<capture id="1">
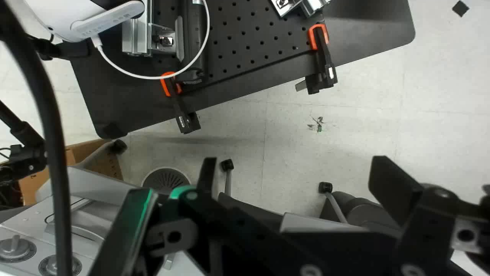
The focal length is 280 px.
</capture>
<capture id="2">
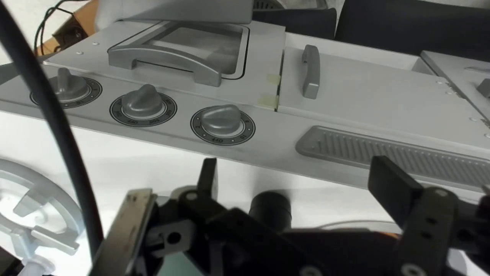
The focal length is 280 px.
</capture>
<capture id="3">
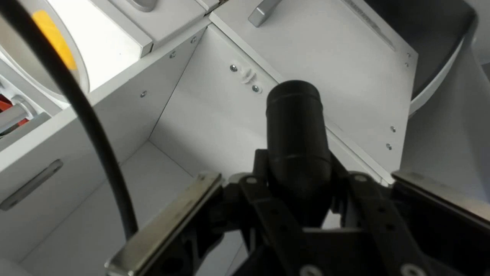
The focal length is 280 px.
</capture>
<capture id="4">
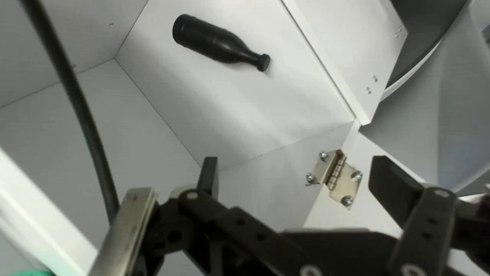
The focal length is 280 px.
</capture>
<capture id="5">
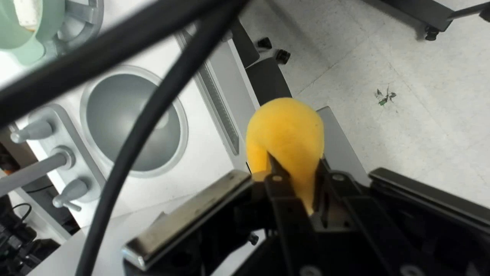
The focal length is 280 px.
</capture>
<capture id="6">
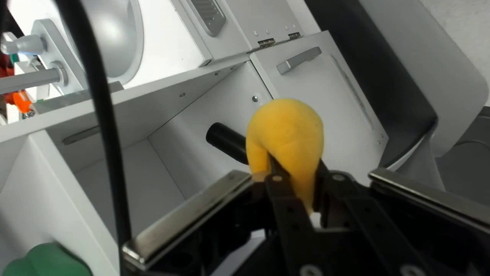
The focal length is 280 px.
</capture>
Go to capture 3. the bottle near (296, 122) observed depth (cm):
15.3
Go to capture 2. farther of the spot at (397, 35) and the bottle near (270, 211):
spot at (397, 35)
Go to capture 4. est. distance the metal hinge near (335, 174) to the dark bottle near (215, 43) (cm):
17.9
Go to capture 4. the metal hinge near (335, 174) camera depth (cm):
23.2
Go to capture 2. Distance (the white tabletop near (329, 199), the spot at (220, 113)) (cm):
11.5
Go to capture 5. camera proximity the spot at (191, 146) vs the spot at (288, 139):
spot at (288, 139)
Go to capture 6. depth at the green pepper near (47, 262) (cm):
18.5
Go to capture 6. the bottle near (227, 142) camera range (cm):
38.7
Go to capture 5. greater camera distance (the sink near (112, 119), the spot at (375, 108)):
spot at (375, 108)
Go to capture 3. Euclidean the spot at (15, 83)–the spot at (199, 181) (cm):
35.5
